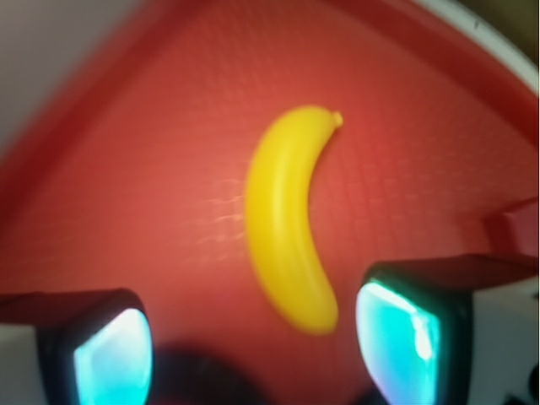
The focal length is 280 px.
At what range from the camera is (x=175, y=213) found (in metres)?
0.133

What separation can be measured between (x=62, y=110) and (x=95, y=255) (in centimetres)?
7.5

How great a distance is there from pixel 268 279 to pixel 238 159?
0.059 meters

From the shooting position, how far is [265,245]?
10.8 centimetres

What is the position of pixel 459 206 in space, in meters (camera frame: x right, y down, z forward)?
(0.096, 0.000, 0.126)

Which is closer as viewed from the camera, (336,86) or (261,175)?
(261,175)

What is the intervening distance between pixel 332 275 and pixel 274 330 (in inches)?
1.38

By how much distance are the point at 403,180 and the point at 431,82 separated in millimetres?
58

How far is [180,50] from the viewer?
0.150 m

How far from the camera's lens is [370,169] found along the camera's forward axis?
5.18 inches

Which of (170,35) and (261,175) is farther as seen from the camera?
(170,35)

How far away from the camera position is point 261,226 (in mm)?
110

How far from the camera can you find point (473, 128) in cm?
13.3

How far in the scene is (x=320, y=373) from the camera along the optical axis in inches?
4.55

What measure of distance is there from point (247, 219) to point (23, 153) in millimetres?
119

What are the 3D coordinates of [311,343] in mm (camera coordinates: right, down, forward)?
(24, 59, 118)

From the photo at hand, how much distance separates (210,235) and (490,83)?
0.524ft

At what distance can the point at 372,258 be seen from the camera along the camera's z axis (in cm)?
12.4

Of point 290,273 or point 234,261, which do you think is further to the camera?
point 234,261

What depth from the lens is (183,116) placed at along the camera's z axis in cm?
14.2

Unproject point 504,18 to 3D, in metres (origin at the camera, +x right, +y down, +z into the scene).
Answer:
(0.155, -0.118, 0.148)
